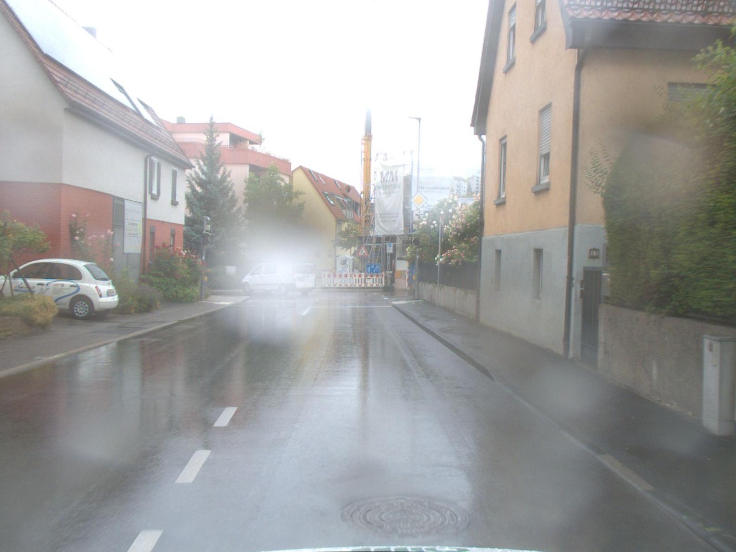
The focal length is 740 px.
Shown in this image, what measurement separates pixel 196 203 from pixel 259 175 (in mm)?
13996

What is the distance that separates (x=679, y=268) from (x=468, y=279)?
1453 cm

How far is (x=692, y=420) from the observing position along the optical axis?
23.2ft

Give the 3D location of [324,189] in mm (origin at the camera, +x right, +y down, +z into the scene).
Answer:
(-4648, -8830, 79571)

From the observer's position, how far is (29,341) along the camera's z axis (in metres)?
14.5

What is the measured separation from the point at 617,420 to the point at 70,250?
775 inches

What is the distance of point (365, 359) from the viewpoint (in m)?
51.1

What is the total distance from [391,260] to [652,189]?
42344 millimetres

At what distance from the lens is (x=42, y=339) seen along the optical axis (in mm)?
14817

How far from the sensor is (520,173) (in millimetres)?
15746

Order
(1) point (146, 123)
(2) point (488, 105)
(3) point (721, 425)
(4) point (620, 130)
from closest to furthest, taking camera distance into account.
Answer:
(3) point (721, 425)
(4) point (620, 130)
(2) point (488, 105)
(1) point (146, 123)

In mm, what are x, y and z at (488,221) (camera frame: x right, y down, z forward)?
(3131, -1351, 19271)

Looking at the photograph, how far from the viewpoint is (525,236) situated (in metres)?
15.1

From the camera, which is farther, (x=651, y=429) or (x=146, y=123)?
(x=146, y=123)

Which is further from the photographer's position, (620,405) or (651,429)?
(620,405)

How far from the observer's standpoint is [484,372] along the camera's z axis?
36.1ft

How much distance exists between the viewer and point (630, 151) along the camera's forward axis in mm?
9373

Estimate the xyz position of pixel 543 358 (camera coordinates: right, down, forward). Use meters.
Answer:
(2.81, 1.26, 11.93)

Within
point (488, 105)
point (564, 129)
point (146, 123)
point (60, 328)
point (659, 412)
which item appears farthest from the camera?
point (146, 123)

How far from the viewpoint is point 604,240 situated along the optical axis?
11.6 m

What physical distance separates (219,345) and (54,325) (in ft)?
124

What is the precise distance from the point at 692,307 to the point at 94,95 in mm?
23474

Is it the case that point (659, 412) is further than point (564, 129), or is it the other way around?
point (564, 129)
